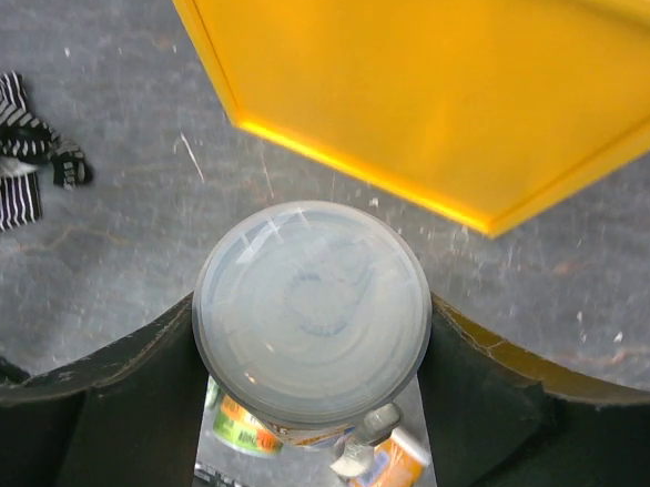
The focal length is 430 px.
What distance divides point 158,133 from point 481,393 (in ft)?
1.789

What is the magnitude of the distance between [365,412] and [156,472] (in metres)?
0.050

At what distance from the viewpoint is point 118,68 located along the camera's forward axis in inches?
22.17

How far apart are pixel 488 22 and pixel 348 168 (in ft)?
0.948

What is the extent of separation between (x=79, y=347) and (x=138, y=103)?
1.014ft

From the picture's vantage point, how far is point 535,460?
0.211 ft

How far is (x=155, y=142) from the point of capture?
21.31 inches

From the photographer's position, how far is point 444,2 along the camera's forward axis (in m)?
0.235

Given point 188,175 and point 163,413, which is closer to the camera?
point 163,413

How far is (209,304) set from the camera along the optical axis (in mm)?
116

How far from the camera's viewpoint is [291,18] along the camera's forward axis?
12.04 inches

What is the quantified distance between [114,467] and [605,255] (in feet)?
1.856

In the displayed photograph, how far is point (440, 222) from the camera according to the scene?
515 millimetres

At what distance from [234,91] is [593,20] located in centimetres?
34.4

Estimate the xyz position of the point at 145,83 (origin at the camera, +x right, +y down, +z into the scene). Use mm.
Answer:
(-232, -207, 558)

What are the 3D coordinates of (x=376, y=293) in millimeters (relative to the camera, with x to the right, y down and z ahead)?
(14, 14, 119)

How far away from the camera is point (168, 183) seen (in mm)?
530

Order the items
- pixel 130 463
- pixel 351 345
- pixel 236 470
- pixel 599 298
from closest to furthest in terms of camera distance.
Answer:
pixel 130 463 < pixel 351 345 < pixel 236 470 < pixel 599 298

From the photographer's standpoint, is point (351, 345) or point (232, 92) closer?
point (351, 345)

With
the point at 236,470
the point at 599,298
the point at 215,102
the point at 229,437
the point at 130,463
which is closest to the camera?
the point at 130,463

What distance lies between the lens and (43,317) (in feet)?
1.635

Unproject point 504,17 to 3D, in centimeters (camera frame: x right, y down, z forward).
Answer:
(9.3, -11.8, 22.7)

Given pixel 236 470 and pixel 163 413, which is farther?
pixel 236 470
